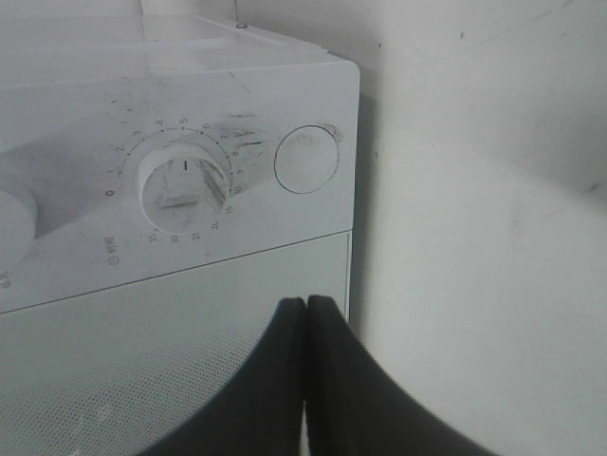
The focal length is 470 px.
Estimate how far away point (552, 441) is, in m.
0.188
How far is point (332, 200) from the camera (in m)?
0.252
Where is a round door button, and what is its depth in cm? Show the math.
Location: (306, 161)
Edge pixels: (306, 126), (306, 192)
Apparent span = 192 − 126 = 66 px
Actual span ≈ 3.4 cm
Depth = focal length × actual span / apparent span = 470 × 3.4 / 66 = 24.2 cm
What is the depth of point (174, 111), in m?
0.199
